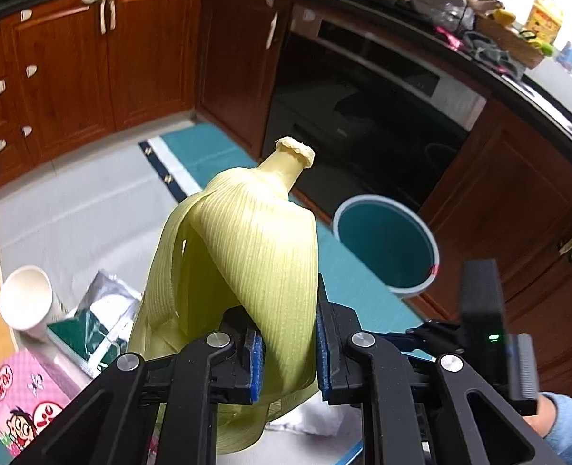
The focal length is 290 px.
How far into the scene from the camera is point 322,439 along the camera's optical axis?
0.840 ft

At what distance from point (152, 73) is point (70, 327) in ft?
3.782

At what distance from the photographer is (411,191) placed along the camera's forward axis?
0.710 m

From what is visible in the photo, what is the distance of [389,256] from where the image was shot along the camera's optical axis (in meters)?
0.683

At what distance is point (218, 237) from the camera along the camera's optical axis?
0.286 feet

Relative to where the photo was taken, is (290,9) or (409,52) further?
(290,9)

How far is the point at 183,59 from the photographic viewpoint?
106.2 cm

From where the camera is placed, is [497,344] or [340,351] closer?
[340,351]

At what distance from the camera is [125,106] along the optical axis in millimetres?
1033

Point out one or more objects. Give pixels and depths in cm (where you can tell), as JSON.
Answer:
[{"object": "pale yellow-green corn husk", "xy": [248, 265], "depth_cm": 8.5}, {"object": "paper cup", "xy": [27, 298]}]

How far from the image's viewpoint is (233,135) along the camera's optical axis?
117.5 centimetres

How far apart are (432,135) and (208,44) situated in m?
0.962

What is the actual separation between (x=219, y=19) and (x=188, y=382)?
120.2 cm

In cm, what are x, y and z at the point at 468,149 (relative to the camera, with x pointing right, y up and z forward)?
(40.5, 17.7, 53.8)

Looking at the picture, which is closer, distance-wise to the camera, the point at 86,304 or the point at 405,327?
the point at 86,304

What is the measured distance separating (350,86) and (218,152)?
415 mm

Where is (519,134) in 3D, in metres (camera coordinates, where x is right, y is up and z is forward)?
(0.481, 0.190, 0.430)

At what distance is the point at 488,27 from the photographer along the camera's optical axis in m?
0.549
